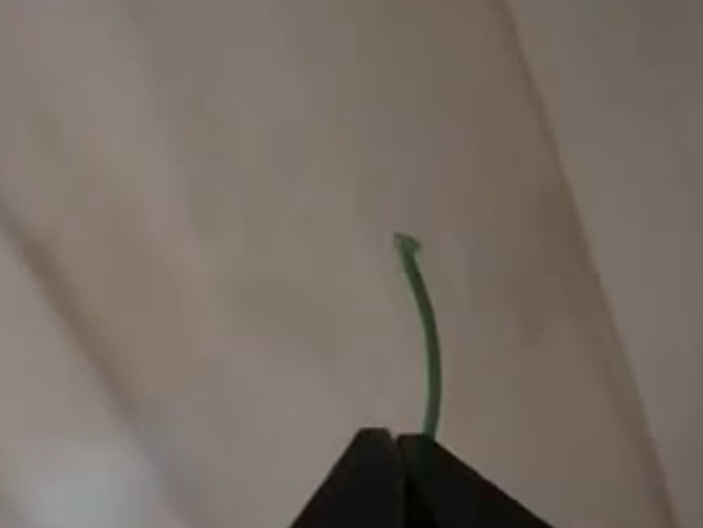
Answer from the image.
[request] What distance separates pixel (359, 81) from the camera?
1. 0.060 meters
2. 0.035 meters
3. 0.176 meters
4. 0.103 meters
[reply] 3. 0.176 meters
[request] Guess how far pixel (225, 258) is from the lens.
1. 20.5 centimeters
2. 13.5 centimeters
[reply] 1. 20.5 centimeters
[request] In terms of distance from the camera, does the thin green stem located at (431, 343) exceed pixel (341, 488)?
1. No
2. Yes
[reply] 2. Yes
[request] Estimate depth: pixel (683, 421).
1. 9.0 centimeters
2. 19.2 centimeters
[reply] 2. 19.2 centimeters
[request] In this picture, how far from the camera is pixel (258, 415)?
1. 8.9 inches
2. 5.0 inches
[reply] 1. 8.9 inches
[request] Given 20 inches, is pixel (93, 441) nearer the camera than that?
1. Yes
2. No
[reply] 1. Yes
